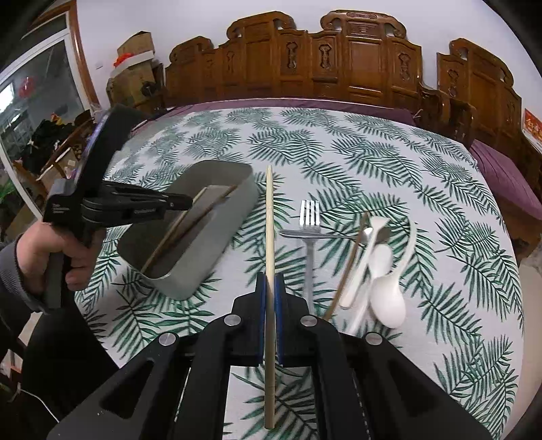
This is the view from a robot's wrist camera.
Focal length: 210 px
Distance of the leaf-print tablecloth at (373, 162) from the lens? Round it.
Approximately 36 centimeters

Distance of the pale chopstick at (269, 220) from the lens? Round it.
Approximately 15 centimeters

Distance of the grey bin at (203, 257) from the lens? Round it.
Approximately 23 centimeters

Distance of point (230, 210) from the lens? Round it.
Approximately 26 centimeters

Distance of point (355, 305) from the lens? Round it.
Approximately 20 centimeters

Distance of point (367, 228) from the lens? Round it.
Approximately 25 centimeters

